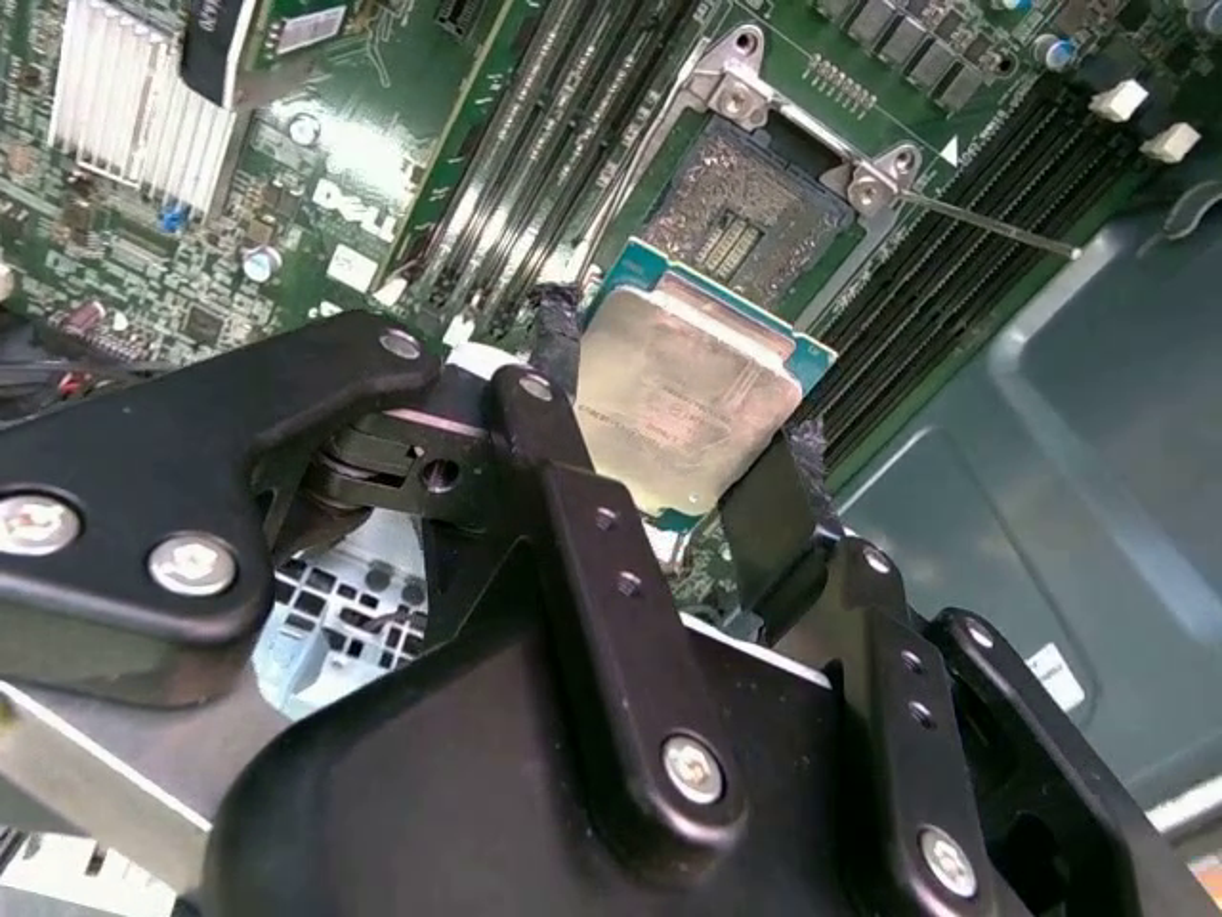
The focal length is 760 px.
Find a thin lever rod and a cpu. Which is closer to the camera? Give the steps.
Thin lever rod: pixel (991, 228), depth ≈ 21.8 cm
Cpu: pixel (690, 383), depth ≈ 14.1 cm
Depths: 14.1 < 21.8
Answer: cpu
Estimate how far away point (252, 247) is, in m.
0.234
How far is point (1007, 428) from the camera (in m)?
0.223
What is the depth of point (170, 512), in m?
0.064
